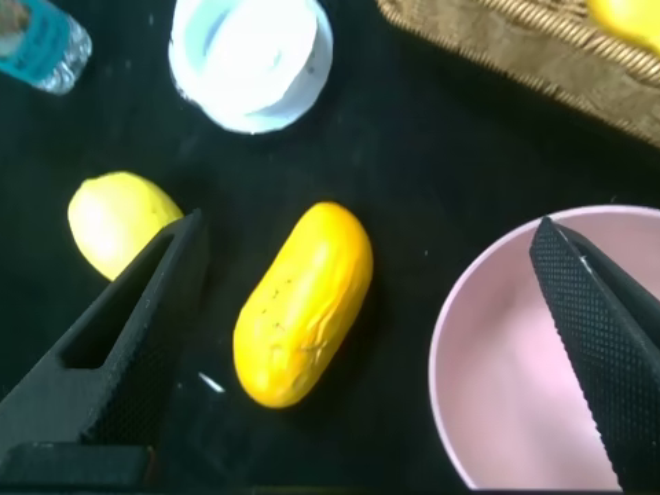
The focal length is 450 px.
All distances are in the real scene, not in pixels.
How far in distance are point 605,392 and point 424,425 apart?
192 mm

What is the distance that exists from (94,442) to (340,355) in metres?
0.220

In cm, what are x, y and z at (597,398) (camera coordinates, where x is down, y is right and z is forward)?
(3.1, 5.5, 9.1)

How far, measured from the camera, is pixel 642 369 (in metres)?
0.077

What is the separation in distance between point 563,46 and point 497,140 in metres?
0.068

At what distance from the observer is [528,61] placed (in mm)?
231

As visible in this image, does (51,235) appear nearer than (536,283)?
No

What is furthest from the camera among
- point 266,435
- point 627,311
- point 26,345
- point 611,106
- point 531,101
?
point 26,345

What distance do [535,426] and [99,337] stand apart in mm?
227

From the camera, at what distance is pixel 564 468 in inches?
8.67

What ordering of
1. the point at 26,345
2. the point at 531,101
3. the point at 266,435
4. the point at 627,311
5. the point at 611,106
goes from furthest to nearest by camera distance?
the point at 26,345, the point at 266,435, the point at 531,101, the point at 611,106, the point at 627,311

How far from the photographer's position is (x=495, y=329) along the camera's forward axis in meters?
0.240

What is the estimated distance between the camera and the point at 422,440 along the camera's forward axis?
0.863ft

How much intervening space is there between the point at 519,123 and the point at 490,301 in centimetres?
10.9

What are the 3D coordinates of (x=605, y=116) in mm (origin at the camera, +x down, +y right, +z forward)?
(-72, 151, 241)

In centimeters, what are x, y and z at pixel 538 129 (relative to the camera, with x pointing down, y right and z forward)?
(-6.8, 12.1, 25.6)

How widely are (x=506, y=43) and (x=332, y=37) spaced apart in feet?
0.377

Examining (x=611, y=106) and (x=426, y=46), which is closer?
(x=611, y=106)

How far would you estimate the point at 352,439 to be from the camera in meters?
0.274

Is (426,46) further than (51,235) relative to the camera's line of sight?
No

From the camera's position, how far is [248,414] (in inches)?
11.56

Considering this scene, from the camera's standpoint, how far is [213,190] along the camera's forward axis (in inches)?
12.15

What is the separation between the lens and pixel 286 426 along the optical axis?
0.286 metres
